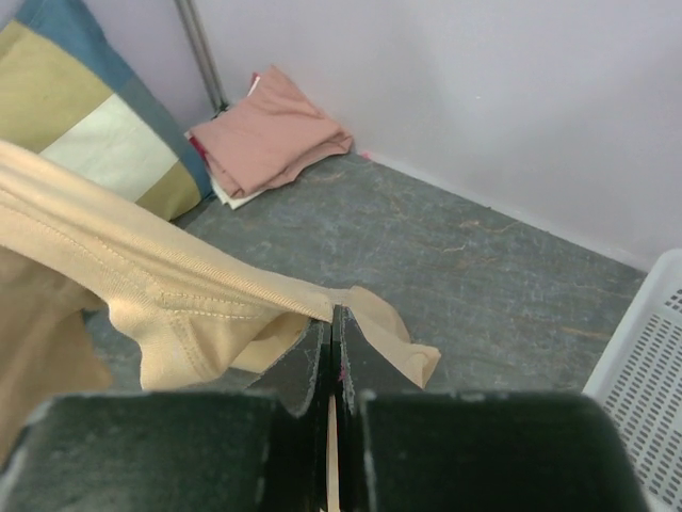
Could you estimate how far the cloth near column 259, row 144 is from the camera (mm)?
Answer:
The cloth near column 259, row 144 sits about 808 mm away.
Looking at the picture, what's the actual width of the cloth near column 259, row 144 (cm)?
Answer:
I'd put it at 25.1 cm.
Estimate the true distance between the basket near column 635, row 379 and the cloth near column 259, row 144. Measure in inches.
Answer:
They're about 28.7 in apart.
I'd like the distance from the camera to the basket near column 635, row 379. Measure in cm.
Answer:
Roughly 57.8 cm from the viewpoint.
